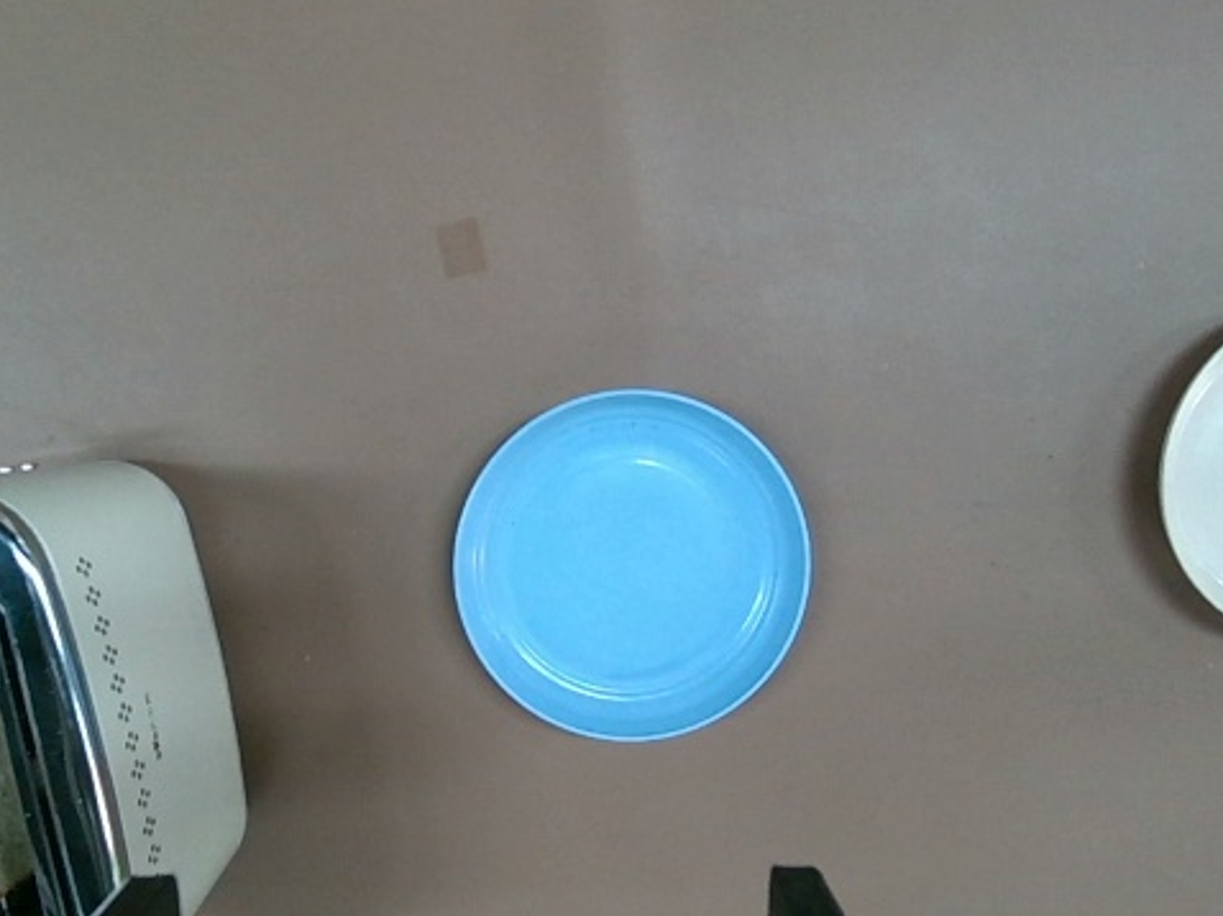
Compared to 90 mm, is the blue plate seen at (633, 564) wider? yes
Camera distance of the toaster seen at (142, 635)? It's about 459 mm away.
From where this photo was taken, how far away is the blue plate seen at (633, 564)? Estimated at 570 mm.
